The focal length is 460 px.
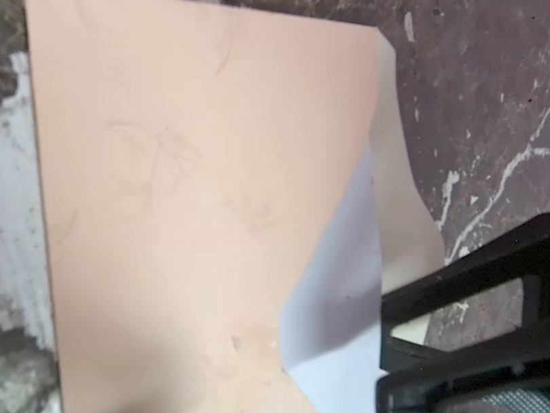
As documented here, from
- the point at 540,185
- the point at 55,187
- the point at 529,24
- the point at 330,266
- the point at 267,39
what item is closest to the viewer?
the point at 55,187

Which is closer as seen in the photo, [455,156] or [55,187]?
[55,187]

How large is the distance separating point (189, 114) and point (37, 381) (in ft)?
0.212

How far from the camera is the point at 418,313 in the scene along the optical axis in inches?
6.61

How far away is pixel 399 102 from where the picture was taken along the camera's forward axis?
0.647 feet

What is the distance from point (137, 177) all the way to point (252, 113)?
40 millimetres

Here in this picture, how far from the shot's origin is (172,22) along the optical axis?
102 mm

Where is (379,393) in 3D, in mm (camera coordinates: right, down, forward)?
(26, 48, 136)

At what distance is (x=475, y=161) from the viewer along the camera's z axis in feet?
0.892

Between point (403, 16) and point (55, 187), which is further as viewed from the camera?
point (403, 16)

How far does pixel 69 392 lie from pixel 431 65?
19.0 cm

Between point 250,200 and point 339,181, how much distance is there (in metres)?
0.044

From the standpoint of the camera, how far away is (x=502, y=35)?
0.940ft

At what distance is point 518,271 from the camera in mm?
167

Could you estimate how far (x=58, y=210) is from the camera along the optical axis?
8.2cm

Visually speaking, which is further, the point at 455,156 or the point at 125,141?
the point at 455,156

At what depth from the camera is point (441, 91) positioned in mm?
228

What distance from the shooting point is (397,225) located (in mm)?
199

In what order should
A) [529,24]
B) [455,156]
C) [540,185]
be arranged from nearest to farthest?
1. [455,156]
2. [529,24]
3. [540,185]

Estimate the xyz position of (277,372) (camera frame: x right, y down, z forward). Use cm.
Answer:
(-0.1, 4.6, 14.0)

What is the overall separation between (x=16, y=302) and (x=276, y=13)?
0.322 ft

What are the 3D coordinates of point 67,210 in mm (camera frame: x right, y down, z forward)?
(-41, 1, 84)
